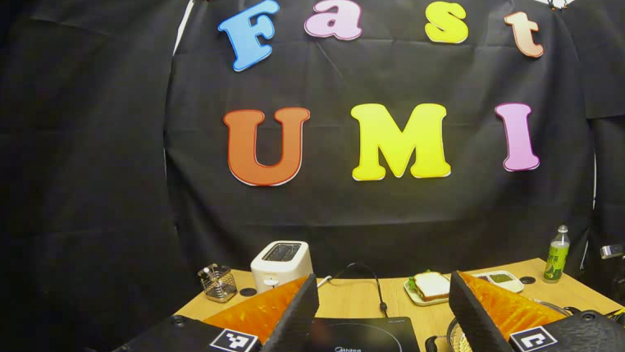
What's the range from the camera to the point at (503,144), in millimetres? 696
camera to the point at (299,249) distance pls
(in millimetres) 660
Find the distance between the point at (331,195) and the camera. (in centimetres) 82.3
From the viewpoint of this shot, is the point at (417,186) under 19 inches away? no
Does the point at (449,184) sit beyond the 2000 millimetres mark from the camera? no
